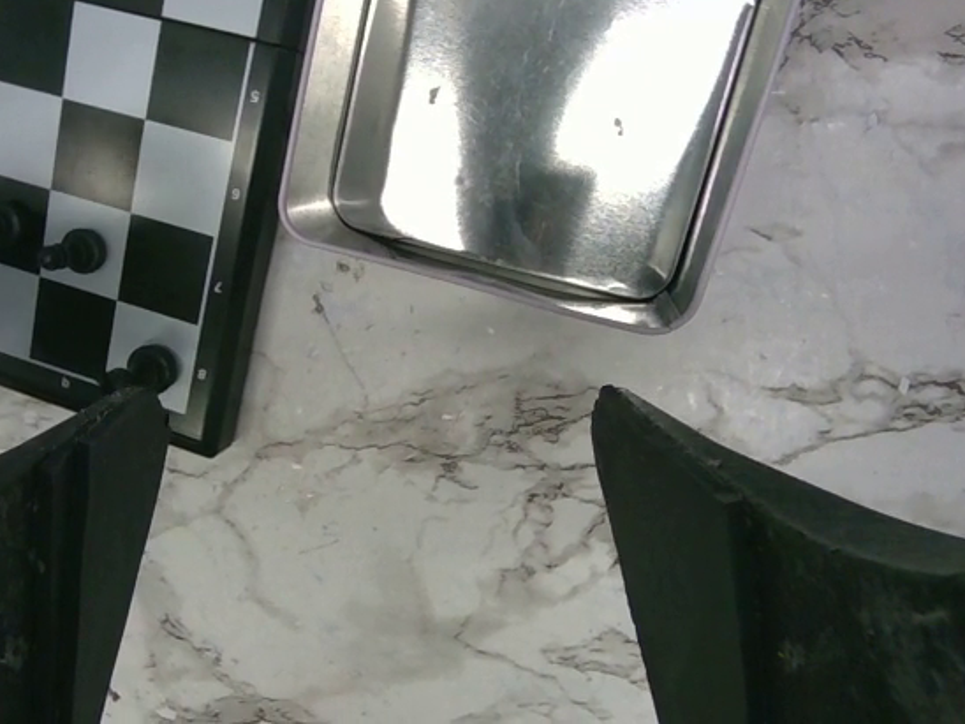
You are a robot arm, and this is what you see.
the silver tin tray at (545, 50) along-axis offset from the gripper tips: 12.8 cm.
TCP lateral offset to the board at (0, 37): 13.0 cm to the left.
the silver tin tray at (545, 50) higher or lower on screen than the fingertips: Higher.
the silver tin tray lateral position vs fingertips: 4.9 cm to the right.
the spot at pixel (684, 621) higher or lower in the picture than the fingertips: Lower.
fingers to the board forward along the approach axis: 15.3 cm.
